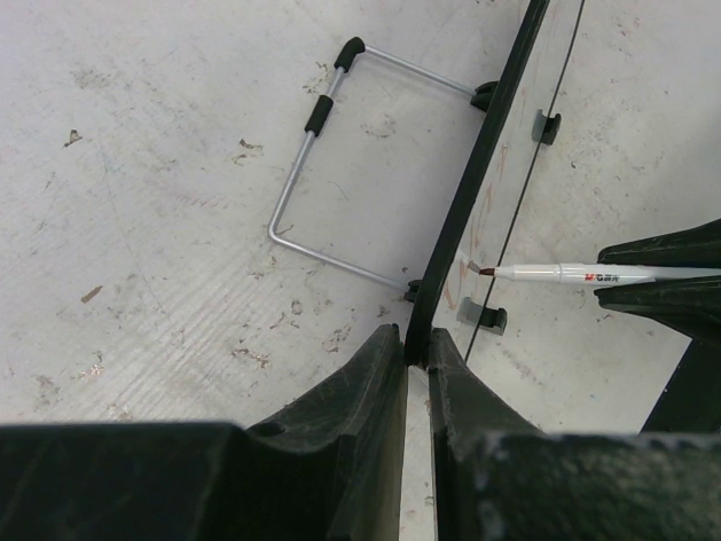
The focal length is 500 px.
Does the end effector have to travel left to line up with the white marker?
no

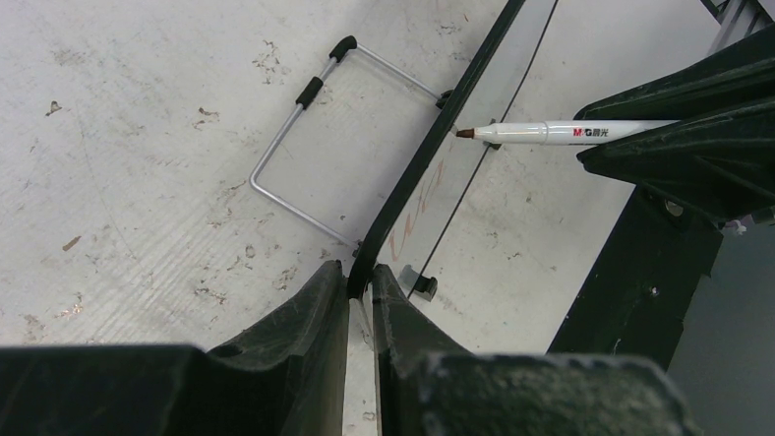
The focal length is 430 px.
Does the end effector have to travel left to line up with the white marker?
no

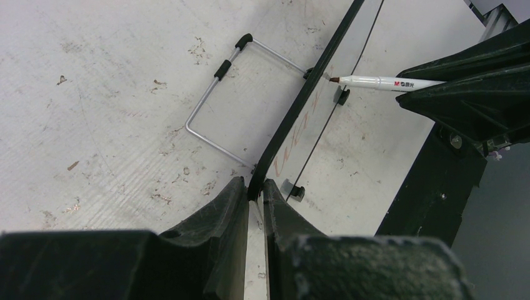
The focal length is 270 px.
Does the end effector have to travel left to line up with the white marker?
no

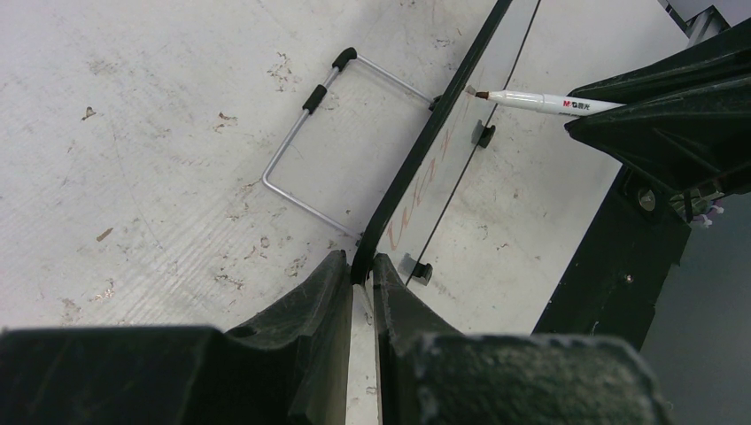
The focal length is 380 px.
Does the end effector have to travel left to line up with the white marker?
no

